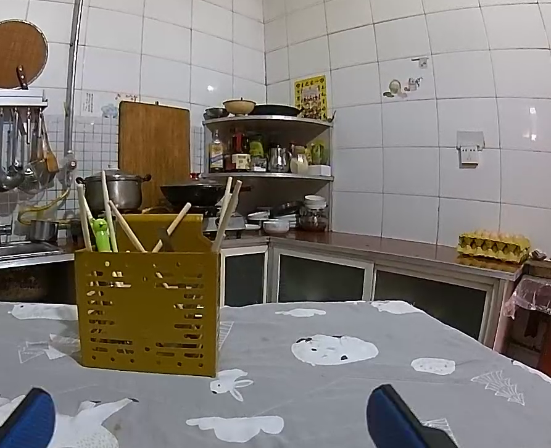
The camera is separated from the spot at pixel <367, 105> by 2.1 m.
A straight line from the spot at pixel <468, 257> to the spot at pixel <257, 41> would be 2.0 m long.
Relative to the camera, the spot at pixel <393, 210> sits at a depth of 2.0 m.
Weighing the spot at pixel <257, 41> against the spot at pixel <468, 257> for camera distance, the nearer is the spot at pixel <468, 257>.
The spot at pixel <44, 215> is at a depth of 1.5 m.
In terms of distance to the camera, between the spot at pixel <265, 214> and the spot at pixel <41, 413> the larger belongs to the spot at pixel <265, 214>.
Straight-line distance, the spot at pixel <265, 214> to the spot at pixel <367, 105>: 0.9 m.
